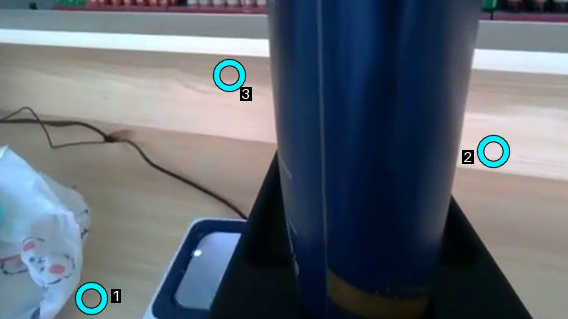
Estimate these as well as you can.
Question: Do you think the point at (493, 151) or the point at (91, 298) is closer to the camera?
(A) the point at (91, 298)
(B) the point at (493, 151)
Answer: A

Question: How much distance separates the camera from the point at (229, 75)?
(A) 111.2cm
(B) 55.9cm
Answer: B

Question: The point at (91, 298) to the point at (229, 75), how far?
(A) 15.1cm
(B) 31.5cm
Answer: B

